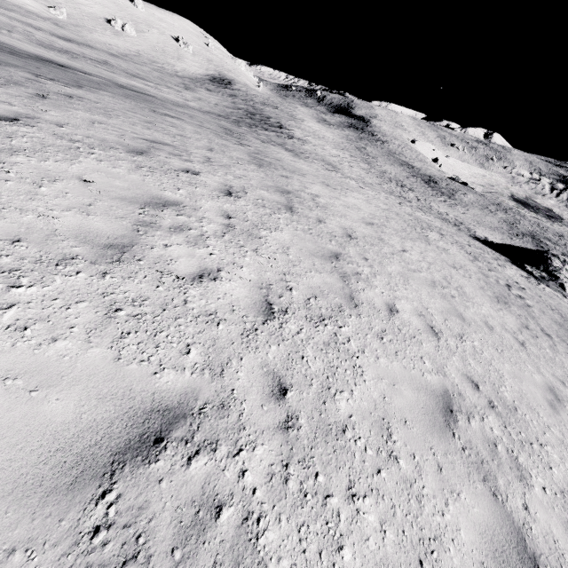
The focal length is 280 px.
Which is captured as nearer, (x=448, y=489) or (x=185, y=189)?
(x=448, y=489)

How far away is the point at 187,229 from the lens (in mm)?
5008

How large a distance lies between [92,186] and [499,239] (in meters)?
46.0

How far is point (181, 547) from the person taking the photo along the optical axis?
192cm

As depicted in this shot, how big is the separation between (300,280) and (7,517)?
4.56m

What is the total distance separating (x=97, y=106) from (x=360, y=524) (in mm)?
11572

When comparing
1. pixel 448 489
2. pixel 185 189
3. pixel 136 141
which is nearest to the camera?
pixel 448 489

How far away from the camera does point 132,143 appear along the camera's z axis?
7.04 meters

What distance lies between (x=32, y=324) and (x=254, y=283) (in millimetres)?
2830

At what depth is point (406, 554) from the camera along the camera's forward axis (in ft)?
8.22

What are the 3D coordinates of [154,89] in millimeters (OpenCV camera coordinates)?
(-16653, -25122, 36625)

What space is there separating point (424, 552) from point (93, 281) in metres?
4.29

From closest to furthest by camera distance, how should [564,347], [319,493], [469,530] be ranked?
1. [319,493]
2. [469,530]
3. [564,347]

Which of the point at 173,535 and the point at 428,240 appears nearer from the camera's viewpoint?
the point at 173,535

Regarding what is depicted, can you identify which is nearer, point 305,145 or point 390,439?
point 390,439

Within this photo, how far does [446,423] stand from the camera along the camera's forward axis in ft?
13.4

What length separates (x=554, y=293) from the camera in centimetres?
2045

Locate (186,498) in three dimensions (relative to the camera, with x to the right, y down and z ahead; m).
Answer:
(-0.73, 1.61, 2.13)

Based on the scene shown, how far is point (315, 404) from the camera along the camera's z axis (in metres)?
3.34

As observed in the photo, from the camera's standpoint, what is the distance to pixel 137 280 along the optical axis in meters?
3.56

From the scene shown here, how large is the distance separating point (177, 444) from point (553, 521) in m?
4.68

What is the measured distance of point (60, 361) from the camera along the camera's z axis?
2.46 meters

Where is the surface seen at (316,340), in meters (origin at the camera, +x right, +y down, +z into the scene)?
(0.49, 0.85, 4.28)
